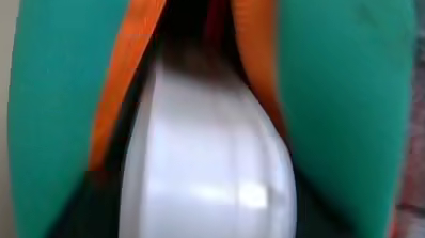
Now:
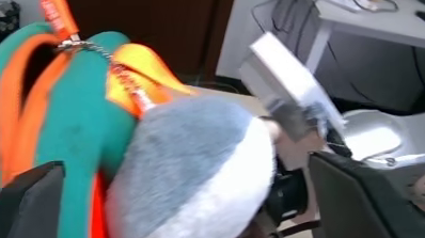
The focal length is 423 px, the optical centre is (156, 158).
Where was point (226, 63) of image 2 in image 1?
hidden
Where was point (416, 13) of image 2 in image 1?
out of view
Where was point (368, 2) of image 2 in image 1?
out of view
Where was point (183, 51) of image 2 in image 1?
out of view
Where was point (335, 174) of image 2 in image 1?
on the gripper
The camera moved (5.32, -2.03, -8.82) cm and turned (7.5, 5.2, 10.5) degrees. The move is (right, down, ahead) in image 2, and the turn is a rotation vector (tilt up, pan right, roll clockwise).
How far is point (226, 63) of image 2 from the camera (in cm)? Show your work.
Match in image 1: hidden, so can't triangulate
Depth by eye ≈ 219.9 cm
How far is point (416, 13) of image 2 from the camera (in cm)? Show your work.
Match in image 1: out of view, so can't triangulate
Depth by eye ≈ 148.9 cm
